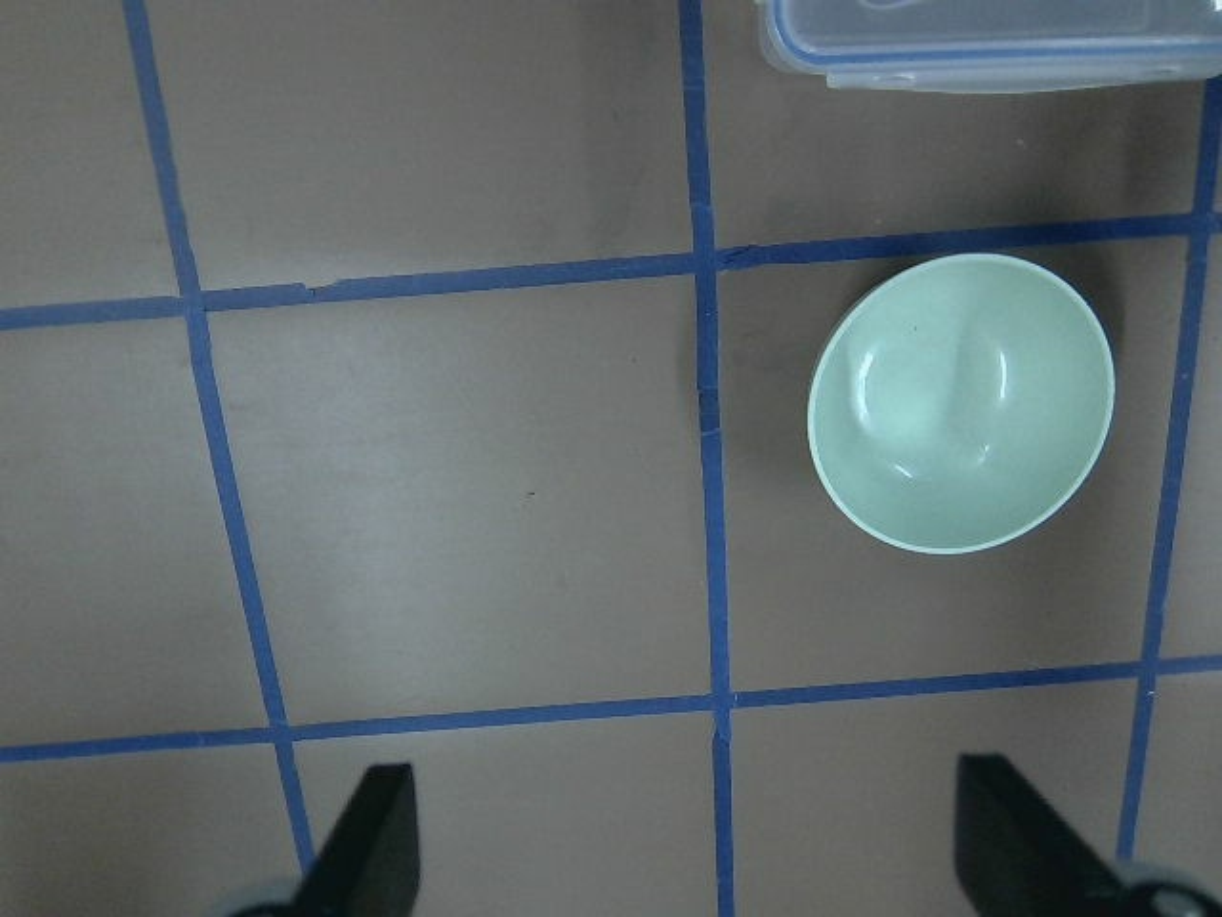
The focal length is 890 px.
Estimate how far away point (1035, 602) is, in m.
0.479
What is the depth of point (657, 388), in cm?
44.0
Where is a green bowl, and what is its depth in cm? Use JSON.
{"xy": [965, 383], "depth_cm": 43.7}
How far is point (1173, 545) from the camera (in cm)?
47.0
